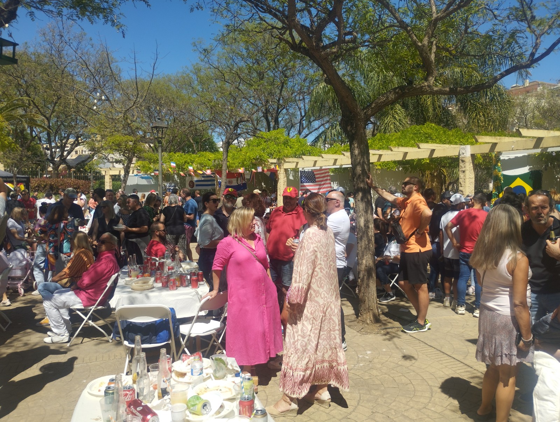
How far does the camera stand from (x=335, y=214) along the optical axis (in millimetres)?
5184

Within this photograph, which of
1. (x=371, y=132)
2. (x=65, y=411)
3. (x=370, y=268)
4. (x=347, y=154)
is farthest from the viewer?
(x=371, y=132)

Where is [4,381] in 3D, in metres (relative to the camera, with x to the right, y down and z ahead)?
(-2.79, 1.72, 4.22)

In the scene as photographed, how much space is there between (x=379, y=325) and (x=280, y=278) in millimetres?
1494

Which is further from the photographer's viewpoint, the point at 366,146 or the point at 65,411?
the point at 366,146

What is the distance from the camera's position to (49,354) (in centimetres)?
482

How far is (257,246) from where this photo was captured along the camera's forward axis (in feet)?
12.7

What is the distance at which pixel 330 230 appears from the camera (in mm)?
3574

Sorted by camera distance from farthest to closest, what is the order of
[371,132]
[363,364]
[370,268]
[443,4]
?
1. [371,132]
2. [443,4]
3. [370,268]
4. [363,364]

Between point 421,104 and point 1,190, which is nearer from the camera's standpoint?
point 1,190

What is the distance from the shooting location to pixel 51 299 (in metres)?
5.09

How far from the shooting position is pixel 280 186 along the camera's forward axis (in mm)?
18312

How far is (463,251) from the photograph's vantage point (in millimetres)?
5855

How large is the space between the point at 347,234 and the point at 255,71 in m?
19.7

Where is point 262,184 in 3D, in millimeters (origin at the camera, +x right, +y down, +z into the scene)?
(-1096, -1628, 25844)

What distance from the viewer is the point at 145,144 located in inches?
870

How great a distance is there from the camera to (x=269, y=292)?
12.5 feet

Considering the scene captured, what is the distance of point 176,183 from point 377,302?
72.6ft

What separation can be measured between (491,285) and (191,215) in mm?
7467

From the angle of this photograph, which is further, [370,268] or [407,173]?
[407,173]

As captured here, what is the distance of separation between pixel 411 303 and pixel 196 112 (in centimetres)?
2358

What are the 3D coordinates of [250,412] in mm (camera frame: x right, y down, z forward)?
(-167, 1136, 2352)

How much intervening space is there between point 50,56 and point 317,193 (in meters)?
23.5
